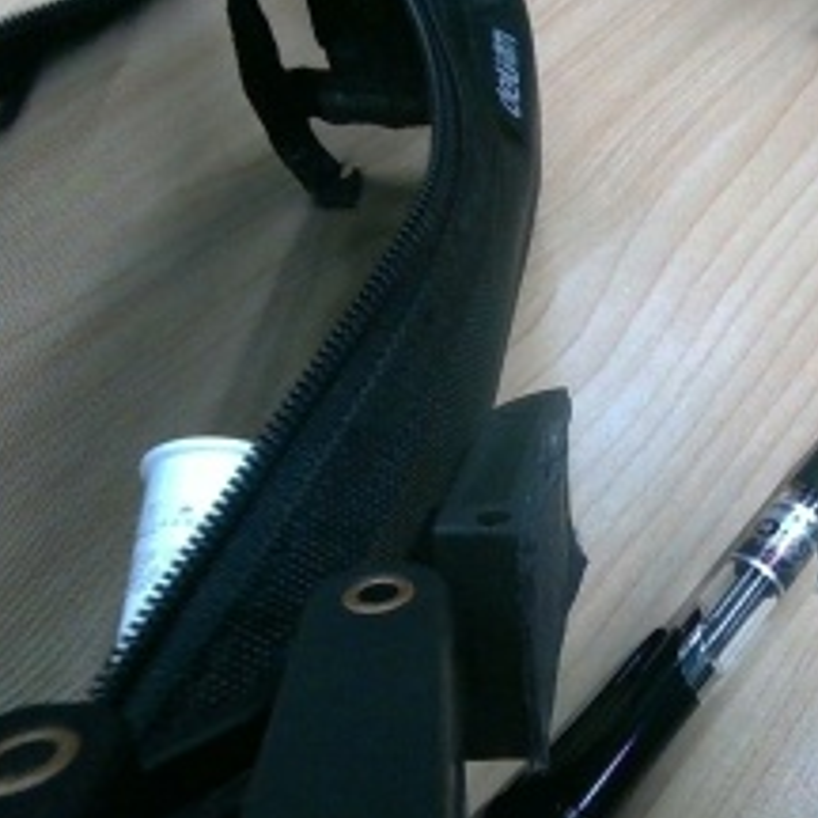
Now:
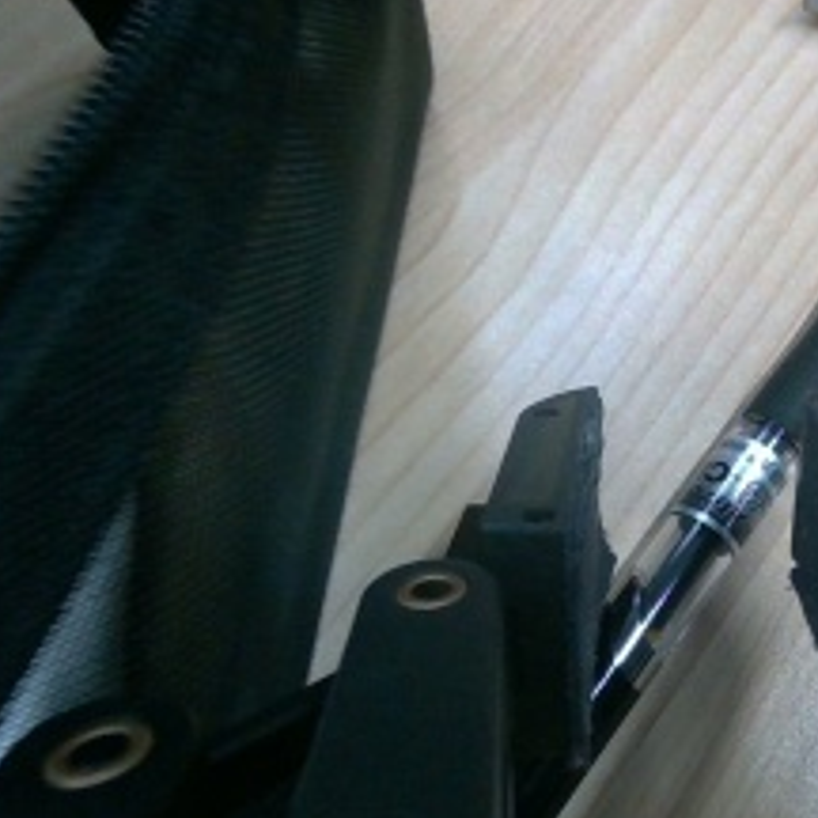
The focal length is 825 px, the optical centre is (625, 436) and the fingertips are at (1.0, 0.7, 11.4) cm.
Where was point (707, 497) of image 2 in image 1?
[760, 547]
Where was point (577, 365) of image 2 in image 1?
[651, 433]
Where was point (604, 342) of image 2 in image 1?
[673, 416]
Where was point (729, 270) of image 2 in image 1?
[779, 363]
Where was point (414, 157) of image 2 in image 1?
[526, 253]
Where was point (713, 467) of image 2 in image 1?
[765, 523]
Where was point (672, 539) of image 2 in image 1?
[728, 580]
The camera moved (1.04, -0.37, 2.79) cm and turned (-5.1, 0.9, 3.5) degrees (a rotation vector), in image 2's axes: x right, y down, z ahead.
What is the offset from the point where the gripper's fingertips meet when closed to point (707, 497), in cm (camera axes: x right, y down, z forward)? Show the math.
Same point in image 1: (760, 547)
Lens distortion: small
Corrected for the turn = (760, 547) rotated by (5.1, -0.9, -3.5) degrees = (750, 465)
Shift in x = 750 - 707 = 43 px
Pixels from centre = 750 - 625 = 125 px
Depth = (focal length * move right - pixels from centre * move ahead) / shift = (825 * 1.04 - 125 * 2.79) / 43 = (858 - 348.75) / 43 = 509.25 / 43 = 11.8 cm
Right of the camera = (x - centre x) * depth / focal length = (707 - 625) * 11.8 / 825 = 1.2 cm
Down from the camera = (y - centre y) * depth / focal length = (497 - 436) * 11.8 / 825 = 0.9 cm
Offset = (right, down, depth) - fingertips = (1.2, 0.9, 11.8) - (1.0, 0.7, 11.4) = (0.2, 0.2, 0.4) cm
Between the fingers? yes
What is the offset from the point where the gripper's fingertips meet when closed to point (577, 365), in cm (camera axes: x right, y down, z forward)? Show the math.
Same point in image 1: (651, 433)
Lens distortion: small
Corrected for the turn = (651, 433) rotated by (5.1, -0.9, -3.5) degrees = (636, 358)
Shift in x = 636 - 577 = 59 px
Pixels from centre = 636 - 625 = 11 px
Depth = (focal length * move right - pixels from centre * move ahead) / shift = (825 * 1.04 - 11 * 2.79) / 59 = (858 - 30.69) / 59 = 827.31 / 59 = 14.0 cm
Right of the camera = (x - centre x) * depth / focal length = (577 - 625) * 14.0 / 825 = -0.8 cm
Down from the camera = (y - centre y) * depth / focal length = (365 - 436) * 14.0 / 825 = -1.2 cm
Offset = (right, down, depth) - fingertips = (-0.8, -1.2, 14.0) - (1.0, 0.7, 11.4) = (-1.8, -1.9, 2.6) cm
Between the fingers? no
